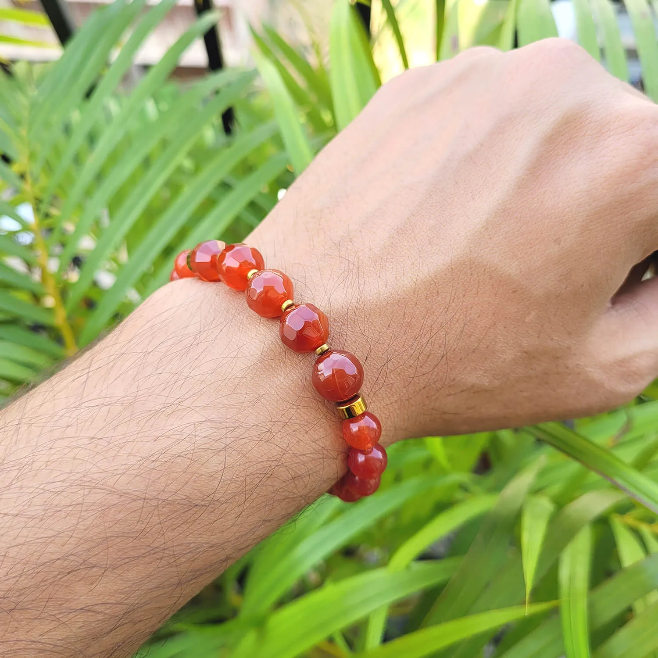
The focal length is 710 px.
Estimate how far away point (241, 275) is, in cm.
15.2
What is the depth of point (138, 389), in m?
0.145
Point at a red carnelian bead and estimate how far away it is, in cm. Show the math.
Pixel: (337, 376)
Opposite edges: (323, 341), (346, 399)
Size in the image = √((346 - 323)² + (399 - 341)²) = 62 px
True size ≈ 1.3 cm
Distance = focal length × true size / size in the image = 710 × 1.3 / 62 = 14.9 cm
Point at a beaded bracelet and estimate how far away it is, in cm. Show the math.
Pixel: (300, 339)
Opposite edges: (217, 240), (385, 467)
Size in the image = √((385 - 217)² + (467 - 240)²) = 282 px
True size ≈ 5.9 cm
Distance = focal length × true size / size in the image = 710 × 5.9 / 282 = 14.9 cm
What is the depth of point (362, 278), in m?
0.156
